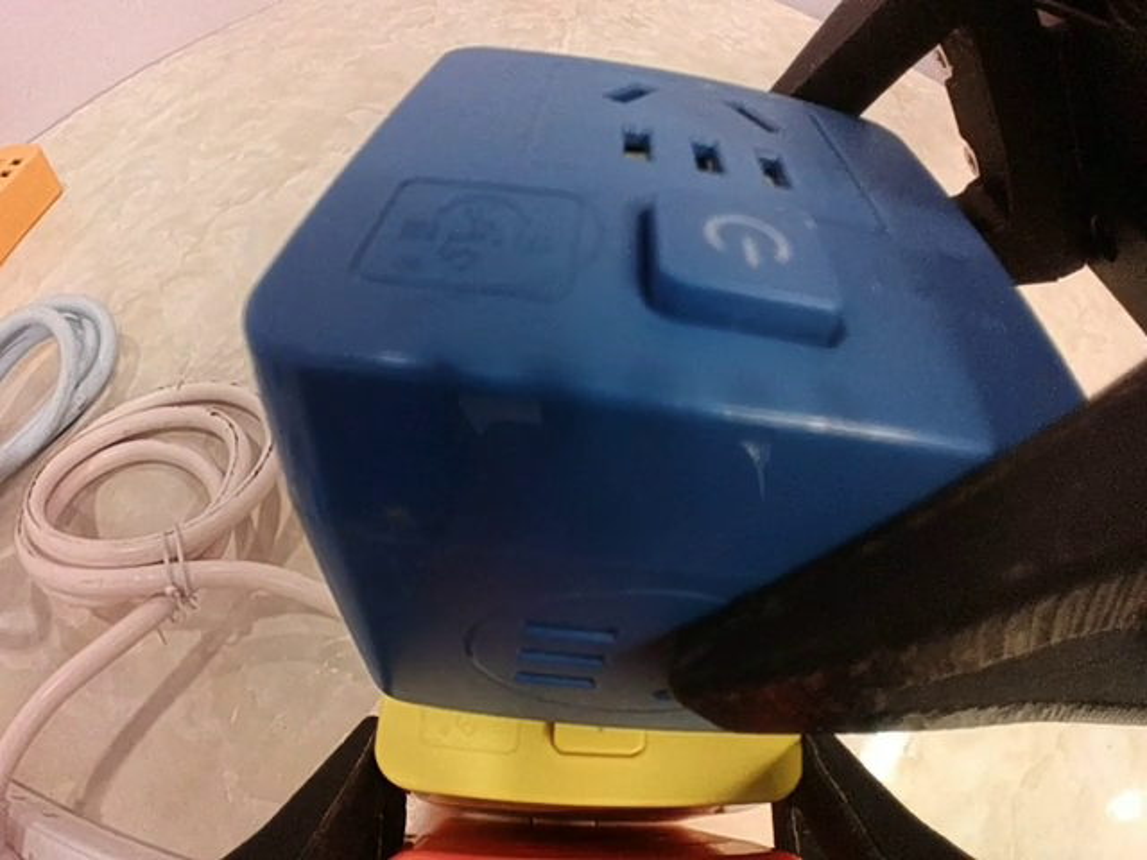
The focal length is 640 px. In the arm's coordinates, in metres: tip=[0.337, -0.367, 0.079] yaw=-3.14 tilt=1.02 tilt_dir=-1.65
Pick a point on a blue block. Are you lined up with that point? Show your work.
Blue block: at (615, 339)
Where the gripper would land, going straight down: (582, 745)
Error right in the image ~ -0.007 m, after correcting for the viewing angle (in raw pixels, the point is right of the landing spot)
Error up in the image ~ 0.016 m
Image right, in the arm's axes = (cos(yaw), sin(yaw)) = (cos(-3.14), sin(-3.14)) = (-1.000, -0.002)
Image up, in the arm's axes = (-sin(yaw), cos(yaw)) = (0.002, -1.000)
Move = error right * image right + error up * image up = -0.007 * (-1.000, -0.002) + 0.016 * (0.002, -1.000) = (0.007, -0.016) m
Target = tip + move = (0.337, -0.367) + (0.007, -0.016) = (0.344, -0.383) m
Length of the move = sqrt(0.007**2 + (-0.016)**2) = 0.017 m
Lined up (within 0.02 m)? 0.017 < 0.02, so yes
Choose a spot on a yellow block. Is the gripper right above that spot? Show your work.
Yellow block: at (448, 753)
Where the gripper would land, going straight down: (582, 745)
Error right in the image ~ -0.020 m
Error up in the image ~ -0.002 m
Image right, in the arm's axes = (cos(yaw), sin(yaw)) = (cos(-3.14), sin(-3.14)) = (-1.000, -0.002)
Image up, in the arm's axes = (-sin(yaw), cos(yaw)) = (0.002, -1.000)
Move = error right * image right + error up * image up = -0.020 * (-1.000, -0.002) + (-0.002) * (0.002, -1.000) = (0.020, 0.002) m
Target = tip + move = (0.337, -0.367) + (0.020, 0.002) = (0.357, -0.365) m
Length of the move = sqrt(0.020**2 + 0.002**2) = 0.02010 m
Lined up (within 0.02 m)? 0.02010 >= 0.02, so no
